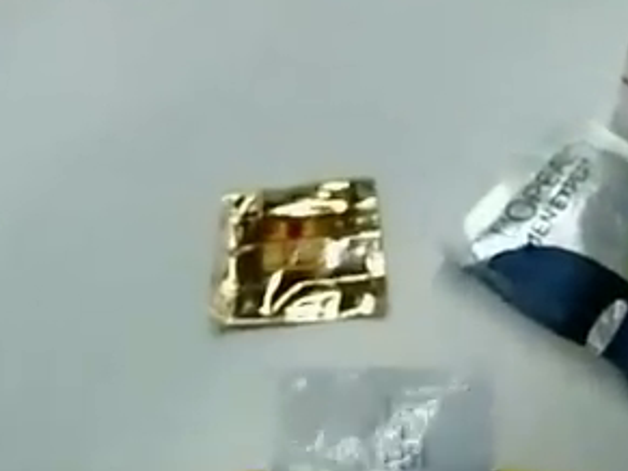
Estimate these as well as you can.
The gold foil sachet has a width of 6.3 cm.
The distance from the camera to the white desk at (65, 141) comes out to 22.2 cm.
